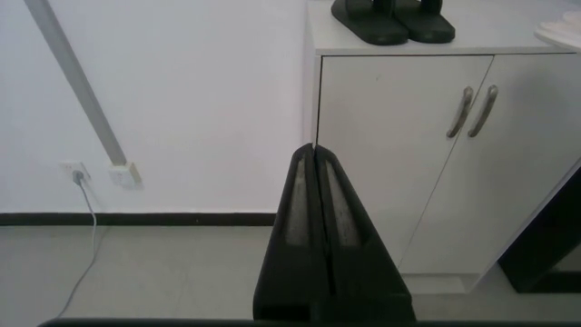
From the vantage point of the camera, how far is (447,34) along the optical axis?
42.9cm

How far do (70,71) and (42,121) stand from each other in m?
0.222

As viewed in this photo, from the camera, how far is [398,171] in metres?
0.581

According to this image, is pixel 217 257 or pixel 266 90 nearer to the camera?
pixel 266 90

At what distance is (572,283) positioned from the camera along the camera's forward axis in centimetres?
94.0

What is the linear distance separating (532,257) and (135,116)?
4.088ft

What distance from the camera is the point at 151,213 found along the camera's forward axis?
1081mm

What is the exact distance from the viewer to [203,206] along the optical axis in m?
1.075

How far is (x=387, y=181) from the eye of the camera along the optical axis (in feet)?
1.962

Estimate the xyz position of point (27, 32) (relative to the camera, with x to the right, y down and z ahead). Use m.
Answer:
(-0.598, -0.313, 0.679)

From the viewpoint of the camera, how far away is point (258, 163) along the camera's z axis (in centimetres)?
93.9

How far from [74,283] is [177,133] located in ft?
2.064

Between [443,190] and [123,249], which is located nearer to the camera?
[443,190]

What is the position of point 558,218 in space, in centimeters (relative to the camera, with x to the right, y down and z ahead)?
(72.7, 13.5, 77.3)

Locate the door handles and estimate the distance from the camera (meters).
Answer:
[484, 111], 0.482 meters

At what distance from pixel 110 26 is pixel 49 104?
1.012 feet

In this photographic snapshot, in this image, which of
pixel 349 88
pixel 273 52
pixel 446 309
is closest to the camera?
pixel 349 88

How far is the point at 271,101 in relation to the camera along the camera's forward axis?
31.32 inches
